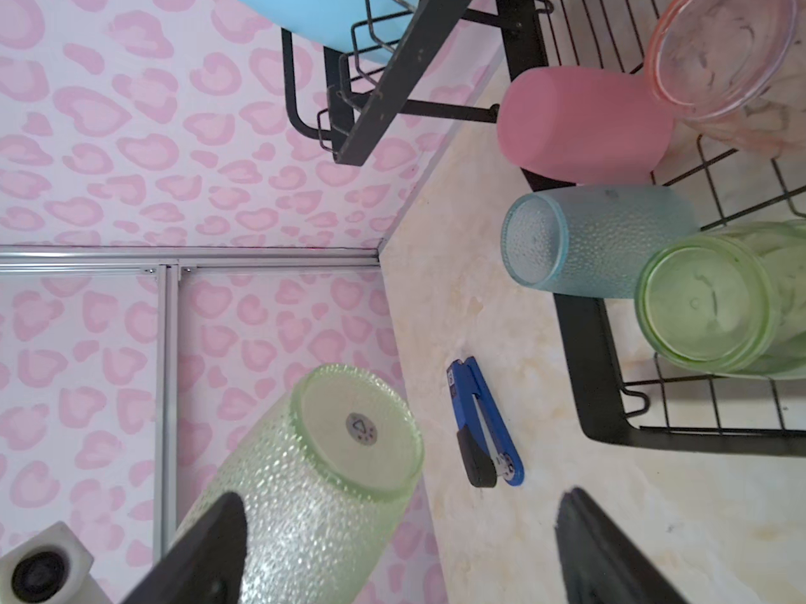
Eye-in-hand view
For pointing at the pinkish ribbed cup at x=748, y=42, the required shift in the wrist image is up.
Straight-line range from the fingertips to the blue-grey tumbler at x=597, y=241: twenty-one centimetres.
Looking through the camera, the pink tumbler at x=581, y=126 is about twenty-seven centimetres away.
